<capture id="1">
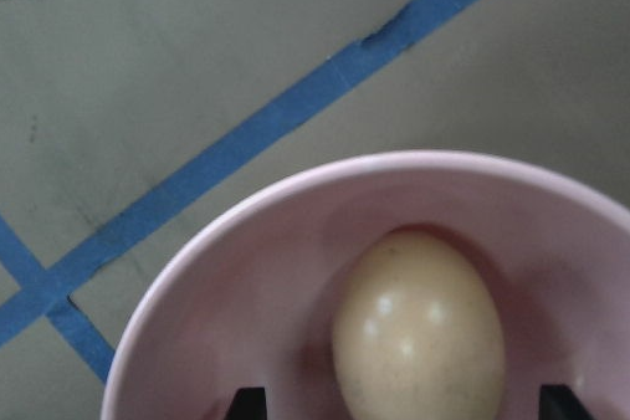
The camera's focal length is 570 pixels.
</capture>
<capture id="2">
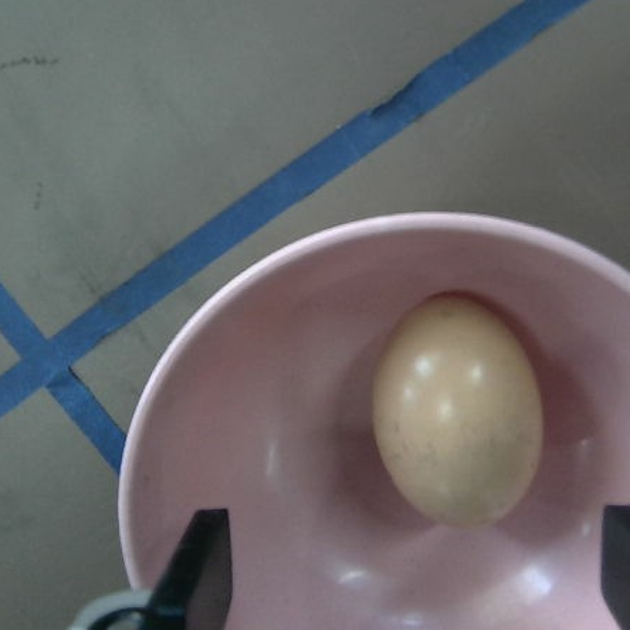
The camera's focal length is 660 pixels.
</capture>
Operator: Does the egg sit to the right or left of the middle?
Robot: right
